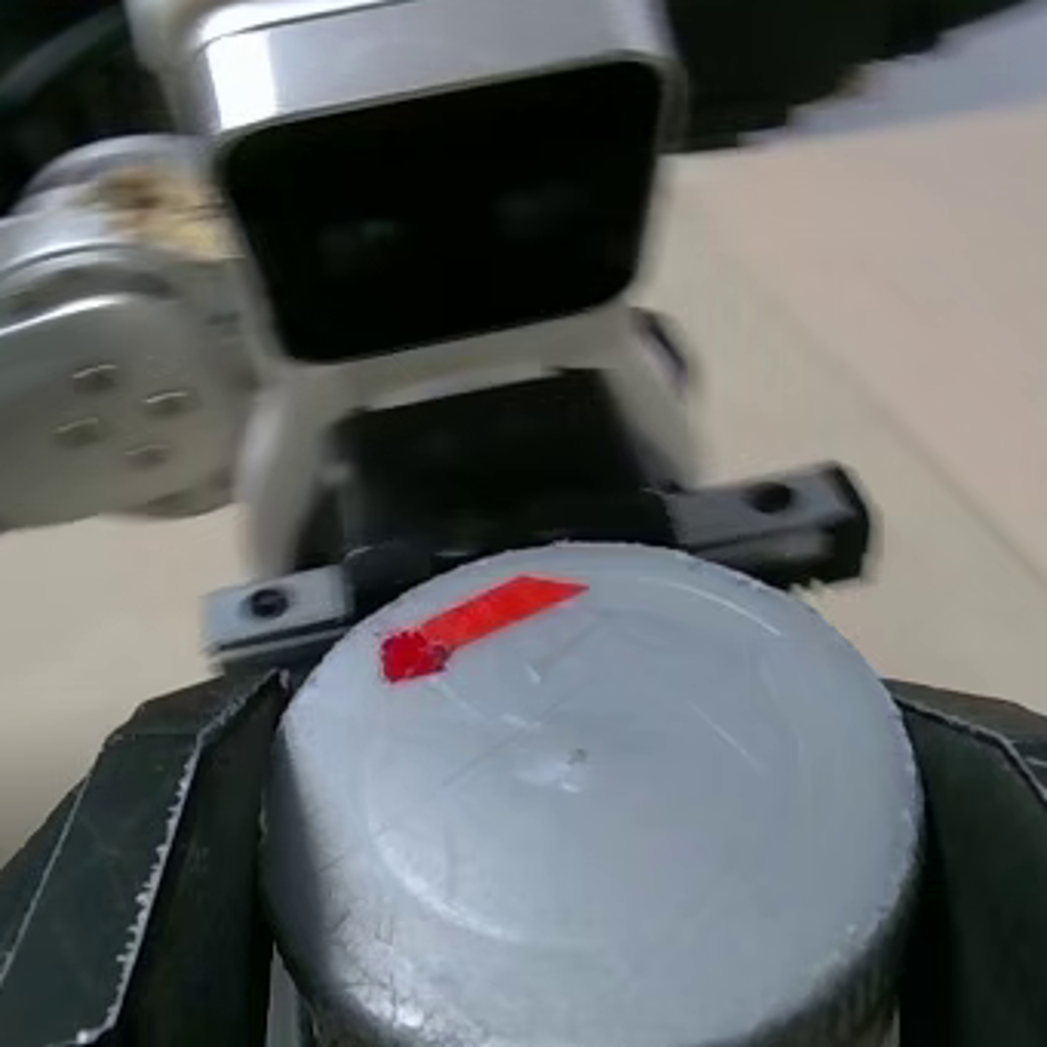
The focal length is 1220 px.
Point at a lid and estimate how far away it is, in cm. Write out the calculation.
Pixel: (591, 830)
Opposite edges: (268, 848), (916, 848)
Size in the image = 916 - 268 = 648 px
Actual size ≈ 4.3 cm
Distance = focal length * actual size / size in the image = 1220 * 4.3 / 648 = 8.1 cm
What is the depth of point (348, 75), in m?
0.099
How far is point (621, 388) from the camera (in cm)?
14.5
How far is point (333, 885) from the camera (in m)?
0.081
